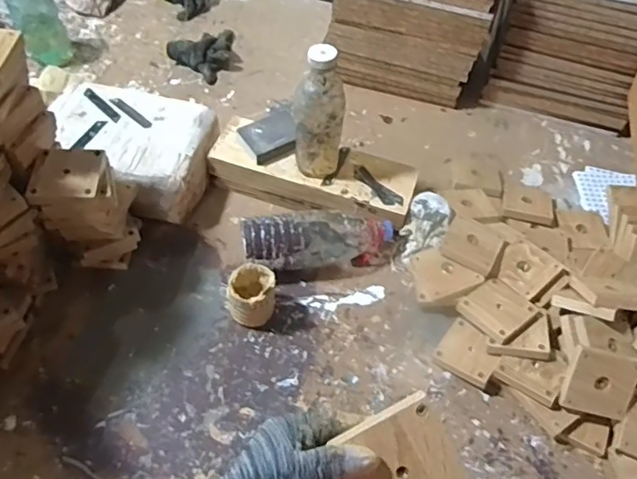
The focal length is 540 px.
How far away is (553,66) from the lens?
39.77 inches

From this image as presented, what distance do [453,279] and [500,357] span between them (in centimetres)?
12.9

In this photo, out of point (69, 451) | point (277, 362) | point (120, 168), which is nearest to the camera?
point (69, 451)

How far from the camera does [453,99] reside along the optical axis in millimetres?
1066

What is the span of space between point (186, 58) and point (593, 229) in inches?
32.76

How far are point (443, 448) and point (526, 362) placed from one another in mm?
398

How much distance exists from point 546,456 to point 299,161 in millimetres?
548

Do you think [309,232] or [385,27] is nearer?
[309,232]

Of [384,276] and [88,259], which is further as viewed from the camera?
[384,276]

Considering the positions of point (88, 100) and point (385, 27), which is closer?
point (88, 100)

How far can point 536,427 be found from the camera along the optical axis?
2.367 ft

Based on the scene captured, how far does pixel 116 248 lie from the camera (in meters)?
0.785

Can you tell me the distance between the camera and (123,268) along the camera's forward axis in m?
0.819

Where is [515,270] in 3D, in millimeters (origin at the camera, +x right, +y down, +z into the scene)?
(298, 47, 811)

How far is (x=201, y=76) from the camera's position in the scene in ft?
3.598

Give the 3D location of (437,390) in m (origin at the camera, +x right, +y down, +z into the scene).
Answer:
(0.166, 0.210, 0.746)

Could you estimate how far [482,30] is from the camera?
3.093 ft

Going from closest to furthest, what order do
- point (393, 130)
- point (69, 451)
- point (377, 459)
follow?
1. point (377, 459)
2. point (69, 451)
3. point (393, 130)

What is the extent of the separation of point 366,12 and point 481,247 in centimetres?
48.7

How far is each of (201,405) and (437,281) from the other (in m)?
0.377

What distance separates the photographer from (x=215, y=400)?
2.302 feet

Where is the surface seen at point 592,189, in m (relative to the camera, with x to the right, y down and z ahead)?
(0.508, -0.092, 0.993)

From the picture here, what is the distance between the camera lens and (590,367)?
0.683 m
